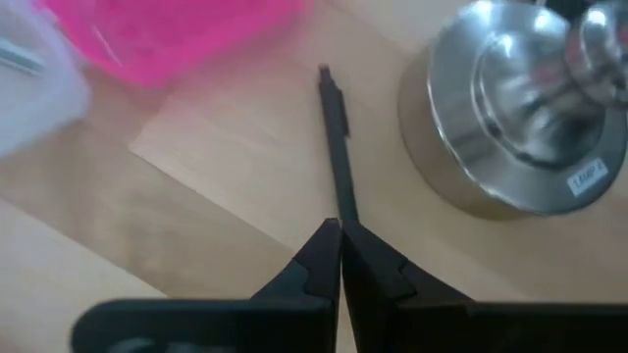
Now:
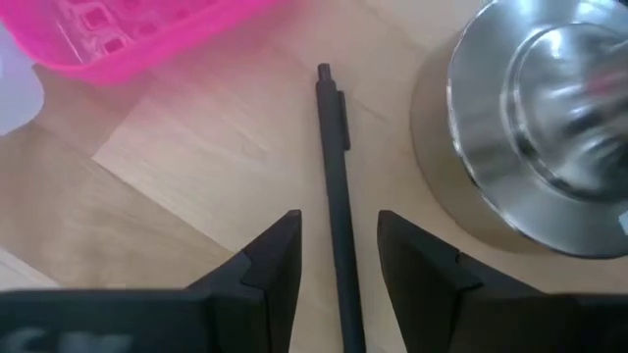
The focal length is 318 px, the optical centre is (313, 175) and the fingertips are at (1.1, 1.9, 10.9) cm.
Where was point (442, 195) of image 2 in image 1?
[428, 173]
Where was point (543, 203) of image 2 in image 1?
[513, 173]
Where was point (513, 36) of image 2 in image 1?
[476, 43]
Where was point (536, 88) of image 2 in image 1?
[496, 82]
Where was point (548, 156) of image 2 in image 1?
[513, 135]
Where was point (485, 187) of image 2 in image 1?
[466, 165]
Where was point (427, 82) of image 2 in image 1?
[411, 81]
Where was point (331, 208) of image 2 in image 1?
[337, 187]
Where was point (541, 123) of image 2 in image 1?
[504, 109]
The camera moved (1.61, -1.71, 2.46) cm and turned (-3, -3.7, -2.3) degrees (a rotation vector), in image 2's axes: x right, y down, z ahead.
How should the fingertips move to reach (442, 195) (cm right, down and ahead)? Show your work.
In image 1: (428, 173)
Lens distortion: small
Corrected for the turn = (428, 173) rotated by (3, 3.7, 2.3) degrees = (452, 161)
Parallax in y = 161 − 195 = -34 px
Pixels from centre = 161 − 175 = -14 px
Depth = (focal length × move down − pixels from centre × move ahead) / parallax = (318 × (-1.71) − (-14) × 2.46) / (-34) = (-543.78 − (-34.44)) / (-34) = -509.34 / (-34) = 15.0 cm
Right of the camera = (x − centre x) × depth / focal length = (442 − 313) × 15.0 / 318 = 6.1 cm
Down from the camera = (y − centre y) × depth / focal length = (195 − 175) × 15.0 / 318 = 0.9 cm
Offset = (right, down, depth) − fingertips = (6.1, 0.9, 15.0) − (1.1, 1.9, 10.9) = (5.0, -1.0, 4.1) cm
Between the fingers? no
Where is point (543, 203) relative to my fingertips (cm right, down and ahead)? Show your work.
In image 1: (513, 173)
Lens distortion: small
Corrected for the turn = (513, 173) rotated by (3, 3.7, 2.3) degrees = (543, 165)
Parallax in y = 165 − 203 = -38 px
Pixels from centre = 165 − 175 = -10 px
Depth = (focal length × move down − pixels from centre × move ahead) / parallax = (318 × (-1.71) − (-10) × 2.46) / (-38) = (-543.78 − (-24.6)) / (-38) = -519.18 / (-38) = 13.7 cm
Right of the camera = (x − centre x) × depth / focal length = (543 − 313) × 13.7 / 318 = 9.9 cm
Down from the camera = (y − centre y) × depth / focal length = (203 − 175) × 13.7 / 318 = 1.2 cm
Offset = (right, down, depth) − fingertips = (9.9, 1.2, 13.7) − (1.1, 1.9, 10.9) = (8.8, -0.7, 2.8) cm
Between the fingers? no
